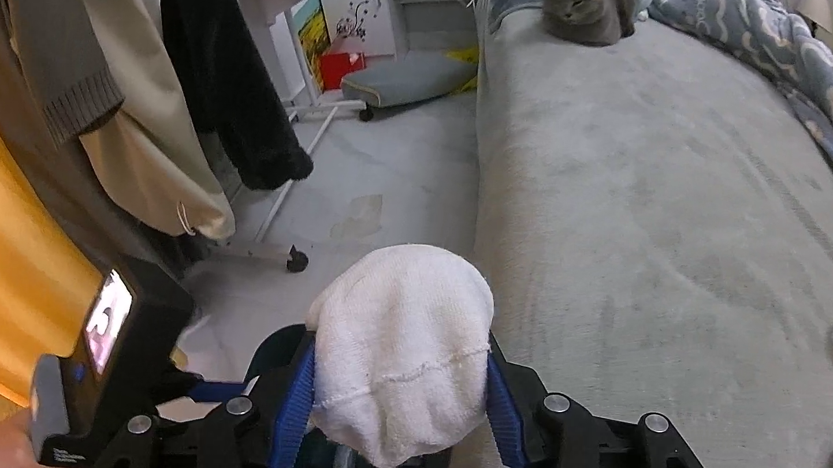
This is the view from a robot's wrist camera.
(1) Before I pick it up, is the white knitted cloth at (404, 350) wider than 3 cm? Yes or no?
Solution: yes
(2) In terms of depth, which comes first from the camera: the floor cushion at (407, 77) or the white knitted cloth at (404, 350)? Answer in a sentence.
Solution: For the floor cushion at (407, 77) versus the white knitted cloth at (404, 350), closer to the camera is the white knitted cloth.
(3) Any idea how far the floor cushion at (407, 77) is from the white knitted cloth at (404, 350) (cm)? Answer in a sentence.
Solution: Between the floor cushion at (407, 77) and the white knitted cloth at (404, 350), the distance is 124.1 cm.
